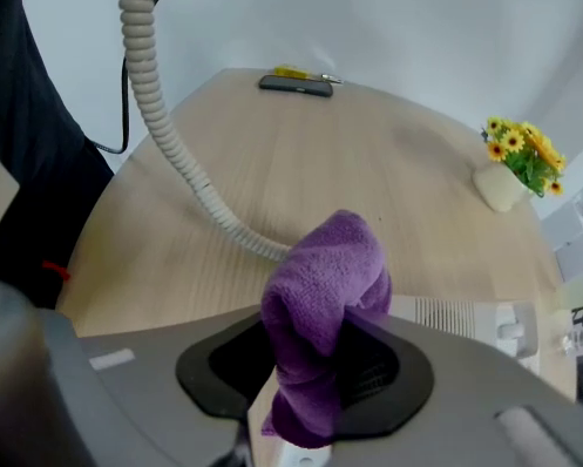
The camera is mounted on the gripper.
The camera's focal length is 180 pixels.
d(the spot at (x=185, y=124), the cloth at pixel (x=325, y=295)) - 328 millimeters
the cloth at pixel (x=325, y=295) depth - 76 millimeters
depth difference (the spot at (x=259, y=129) farther than the spot at (x=183, y=204)) - 69 millimeters
camera range to the spot at (x=366, y=96) - 358 millimeters
